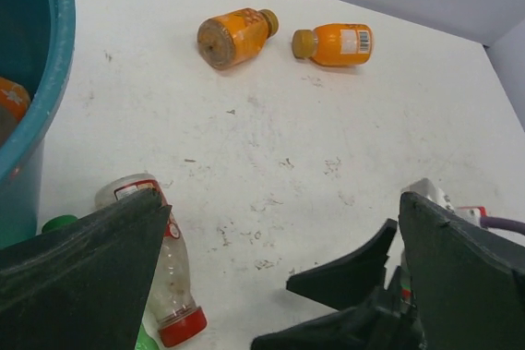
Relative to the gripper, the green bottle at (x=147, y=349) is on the left.
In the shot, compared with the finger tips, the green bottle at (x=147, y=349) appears lower.
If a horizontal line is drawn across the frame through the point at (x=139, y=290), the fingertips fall above it.
